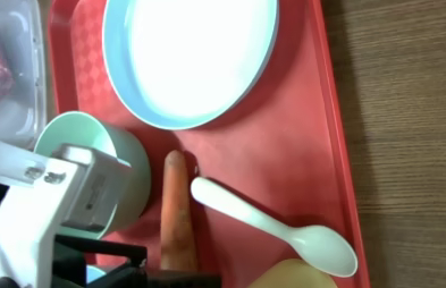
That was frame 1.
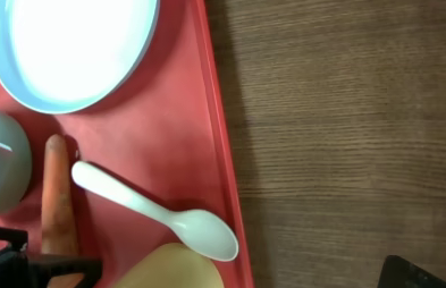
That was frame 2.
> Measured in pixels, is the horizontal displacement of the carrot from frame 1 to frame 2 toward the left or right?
left
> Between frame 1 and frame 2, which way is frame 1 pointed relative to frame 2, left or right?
left
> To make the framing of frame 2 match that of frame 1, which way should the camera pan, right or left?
left
